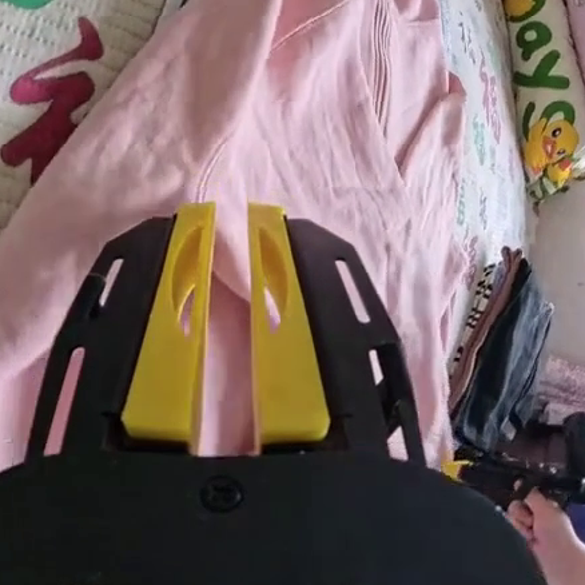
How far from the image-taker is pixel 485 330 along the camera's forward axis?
2.532 ft

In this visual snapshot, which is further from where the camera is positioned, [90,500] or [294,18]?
[294,18]

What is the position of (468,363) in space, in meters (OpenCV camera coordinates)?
(0.367, 0.161, 0.758)

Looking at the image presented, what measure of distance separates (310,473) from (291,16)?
1.011 ft

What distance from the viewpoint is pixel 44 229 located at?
0.159 meters

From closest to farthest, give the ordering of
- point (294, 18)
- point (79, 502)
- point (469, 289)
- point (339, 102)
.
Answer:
point (79, 502) → point (294, 18) → point (339, 102) → point (469, 289)

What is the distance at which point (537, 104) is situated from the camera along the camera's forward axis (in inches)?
43.40

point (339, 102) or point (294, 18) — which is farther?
point (339, 102)

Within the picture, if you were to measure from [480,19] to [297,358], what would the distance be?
1195mm

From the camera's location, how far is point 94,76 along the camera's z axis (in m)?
0.176

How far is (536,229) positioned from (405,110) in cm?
164.4

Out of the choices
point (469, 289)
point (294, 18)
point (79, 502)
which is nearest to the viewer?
point (79, 502)

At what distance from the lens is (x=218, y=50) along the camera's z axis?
0.200 meters

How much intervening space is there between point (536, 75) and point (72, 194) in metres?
1.547

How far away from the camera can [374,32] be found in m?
0.352

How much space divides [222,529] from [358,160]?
1.133ft

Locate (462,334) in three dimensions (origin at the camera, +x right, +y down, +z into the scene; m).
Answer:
(0.368, 0.103, 0.788)

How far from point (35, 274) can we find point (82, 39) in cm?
14.4

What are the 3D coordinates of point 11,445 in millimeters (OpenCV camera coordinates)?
(-144, 93, 162)

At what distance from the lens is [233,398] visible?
0.255 meters

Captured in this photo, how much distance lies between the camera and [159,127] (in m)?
0.190

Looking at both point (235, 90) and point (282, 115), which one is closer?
point (235, 90)

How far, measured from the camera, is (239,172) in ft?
0.796
